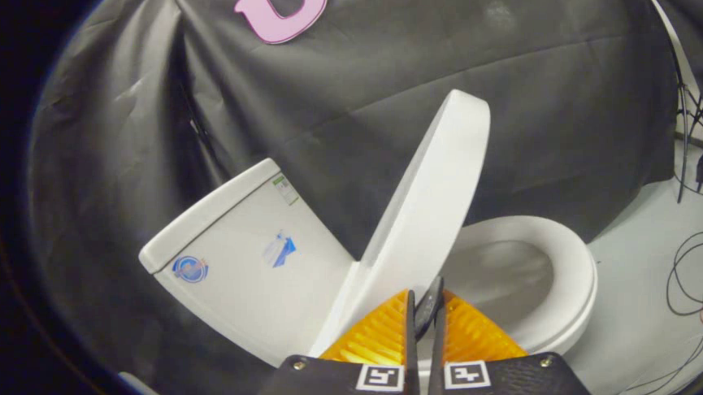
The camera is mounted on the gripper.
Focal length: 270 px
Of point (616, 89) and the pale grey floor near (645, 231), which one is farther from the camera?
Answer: The pale grey floor near (645, 231) is farther.
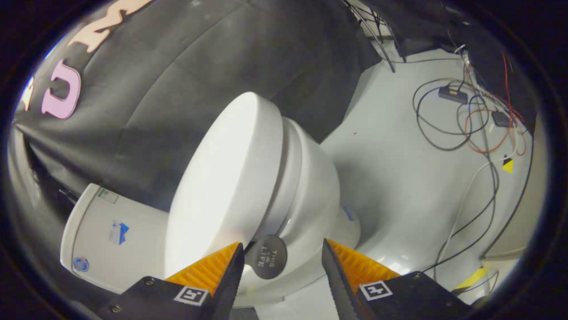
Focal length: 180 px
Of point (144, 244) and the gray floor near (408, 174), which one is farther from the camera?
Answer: The gray floor near (408, 174) is farther.
